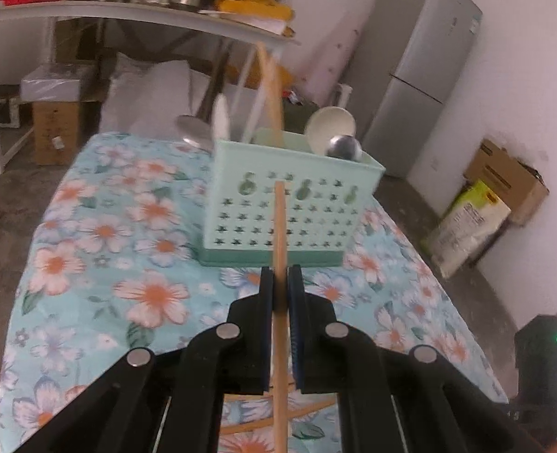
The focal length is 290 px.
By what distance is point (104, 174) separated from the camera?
33.5 cm

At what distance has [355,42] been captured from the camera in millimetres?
1836

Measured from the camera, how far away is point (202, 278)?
11.09 inches

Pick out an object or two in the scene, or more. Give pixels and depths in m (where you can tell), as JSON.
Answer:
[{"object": "mint-green star-holed basket", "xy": [289, 216]}, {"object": "grey fridge", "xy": [423, 72], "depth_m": 1.557}, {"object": "cluttered white shelf table", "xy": [137, 9], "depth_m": 0.577}]

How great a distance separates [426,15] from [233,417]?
2.080 m

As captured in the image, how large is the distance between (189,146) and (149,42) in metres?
1.491

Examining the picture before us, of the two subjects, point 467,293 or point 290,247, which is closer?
point 290,247

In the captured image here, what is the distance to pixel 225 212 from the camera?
0.896 feet

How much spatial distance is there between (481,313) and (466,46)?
1833 mm

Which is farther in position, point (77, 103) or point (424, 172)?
point (424, 172)

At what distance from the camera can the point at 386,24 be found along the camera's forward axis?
5.091ft

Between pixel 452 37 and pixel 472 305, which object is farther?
pixel 452 37

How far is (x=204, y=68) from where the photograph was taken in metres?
1.398

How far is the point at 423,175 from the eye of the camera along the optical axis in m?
2.115

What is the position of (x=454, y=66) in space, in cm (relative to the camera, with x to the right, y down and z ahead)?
(131.0, -115.3, 156.1)

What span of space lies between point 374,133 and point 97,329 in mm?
1966

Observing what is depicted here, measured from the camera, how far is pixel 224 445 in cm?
15.8

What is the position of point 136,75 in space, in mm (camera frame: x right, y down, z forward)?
(-647, -676, 1043)
